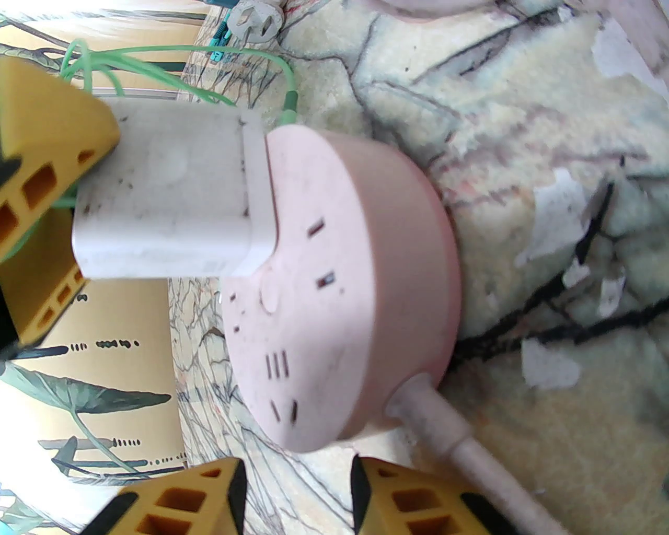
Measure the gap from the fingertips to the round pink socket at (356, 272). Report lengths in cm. The fingertips are 5.3 cm from the round pink socket at (356, 272).
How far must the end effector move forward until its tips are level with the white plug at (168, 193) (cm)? 2.8 cm along the approach axis.
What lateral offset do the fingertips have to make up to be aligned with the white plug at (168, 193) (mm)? Around 37 mm left.
